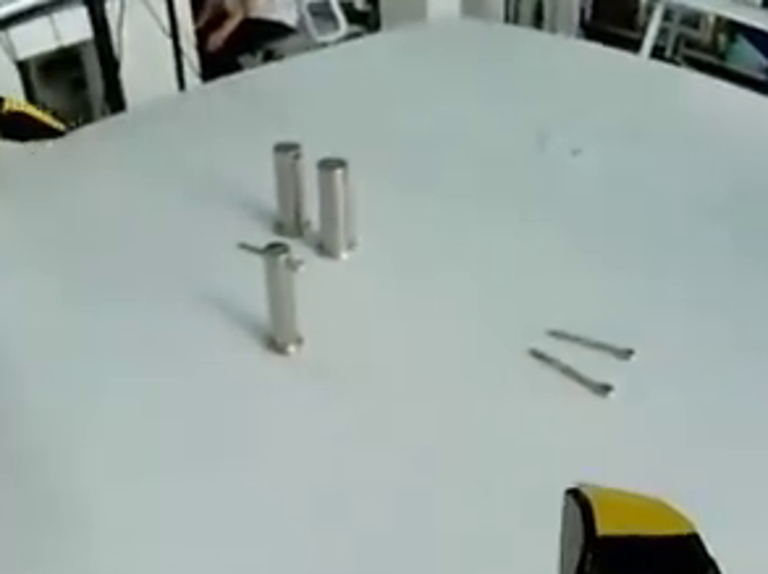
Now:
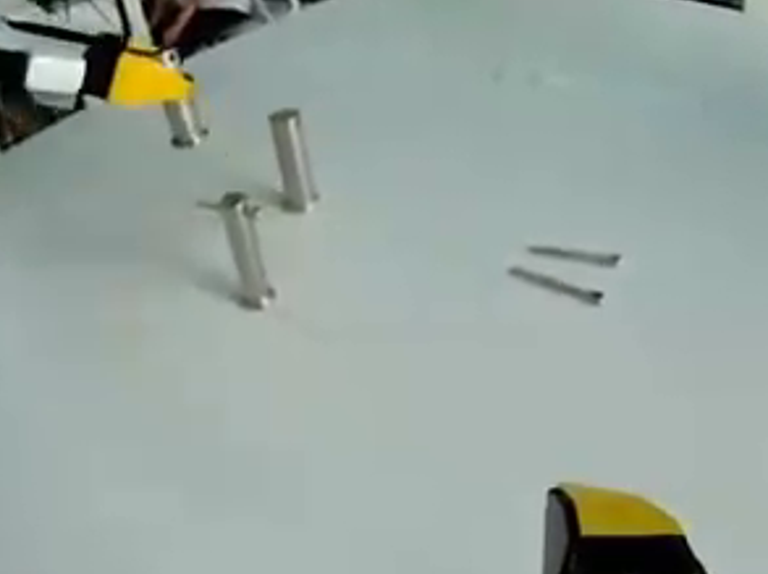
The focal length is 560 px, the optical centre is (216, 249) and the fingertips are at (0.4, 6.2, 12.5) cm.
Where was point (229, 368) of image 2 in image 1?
[252, 411]
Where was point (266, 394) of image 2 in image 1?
[284, 442]
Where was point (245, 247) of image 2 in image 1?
[280, 294]
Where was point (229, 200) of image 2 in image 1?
[273, 248]
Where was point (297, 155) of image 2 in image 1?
[339, 206]
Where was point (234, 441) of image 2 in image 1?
[250, 485]
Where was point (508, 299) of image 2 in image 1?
[524, 379]
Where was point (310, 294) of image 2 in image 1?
[337, 346]
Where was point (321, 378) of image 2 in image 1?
[339, 434]
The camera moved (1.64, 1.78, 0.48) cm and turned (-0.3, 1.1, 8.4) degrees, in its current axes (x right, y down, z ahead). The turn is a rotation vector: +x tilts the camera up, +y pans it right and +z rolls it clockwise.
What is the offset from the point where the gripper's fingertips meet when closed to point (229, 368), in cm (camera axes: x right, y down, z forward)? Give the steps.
In image 1: (252, 411)
Lens distortion: small
Corrected for the turn = (252, 411) rotated by (0.3, -1.1, -8.4) degrees = (264, 401)
Disparity in x = 264 - 229 = 35 px
Pixels from centre = 264 - 216 = 48 px
Depth = (focal length * move right - pixels from centre * move ahead) / disparity = (560 * 1.64 - 48 * 0.48) / 35 = (918.4 - 23.04) / 35 = 895.36 / 35 = 25.6 cm
Right of the camera = (x - centre x) * depth / focal length = (229 - 216) * 25.6 / 560 = 0.6 cm
Down from the camera = (y - centre y) * depth / focal length = (368 - 249) * 25.6 / 560 = 5.4 cm
From the fingertips = (right, down, depth) - fingertips = (0.6, 5.4, 25.6) - (0.4, 6.2, 12.5) = (0.2, -0.8, 13.1) cm
Between the fingers? no
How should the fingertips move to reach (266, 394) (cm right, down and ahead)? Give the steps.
In image 1: (284, 442)
Lens distortion: too large to triangulate
Depth: about 24.0 cm
Right of the camera: about 2.2 cm
Down from the camera: about 6.4 cm
From the fingertips = (right, down, depth) - fingertips = (2.2, 6.4, 24.0) - (0.4, 6.2, 12.5) = (1.8, 0.2, 11.5) cm
Between the fingers? no
